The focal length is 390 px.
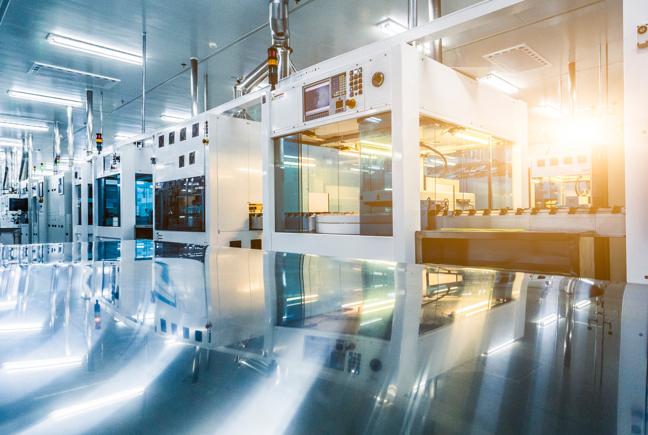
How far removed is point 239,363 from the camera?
0.45 m

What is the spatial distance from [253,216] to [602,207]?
377 centimetres

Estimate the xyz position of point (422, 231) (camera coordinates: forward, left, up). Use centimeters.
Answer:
(283, -72, -10)

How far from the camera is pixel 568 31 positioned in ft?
18.2

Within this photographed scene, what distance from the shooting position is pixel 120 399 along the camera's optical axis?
0.35m

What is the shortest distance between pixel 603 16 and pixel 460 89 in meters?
3.35

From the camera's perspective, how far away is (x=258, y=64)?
22.6 feet

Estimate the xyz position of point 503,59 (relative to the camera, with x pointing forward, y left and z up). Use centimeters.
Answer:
(629, -289, 254)

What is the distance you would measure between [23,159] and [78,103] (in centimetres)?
643

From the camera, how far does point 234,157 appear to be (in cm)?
497

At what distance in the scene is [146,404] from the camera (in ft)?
1.12

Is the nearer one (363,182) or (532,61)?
(363,182)

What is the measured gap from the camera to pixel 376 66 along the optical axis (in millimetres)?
3005

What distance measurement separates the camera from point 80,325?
2.06 ft

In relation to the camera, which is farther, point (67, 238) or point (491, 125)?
point (67, 238)

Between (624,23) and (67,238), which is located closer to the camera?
(624,23)

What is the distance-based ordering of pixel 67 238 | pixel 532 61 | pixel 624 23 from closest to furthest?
pixel 624 23, pixel 532 61, pixel 67 238

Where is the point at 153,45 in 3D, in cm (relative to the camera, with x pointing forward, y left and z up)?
(610, 266, 268)

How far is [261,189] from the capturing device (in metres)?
5.28

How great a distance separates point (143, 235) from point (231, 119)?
2.96 m

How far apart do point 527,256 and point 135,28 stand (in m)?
5.84

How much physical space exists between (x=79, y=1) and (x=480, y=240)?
18.2 feet

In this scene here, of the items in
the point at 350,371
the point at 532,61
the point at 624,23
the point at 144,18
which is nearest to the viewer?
the point at 350,371
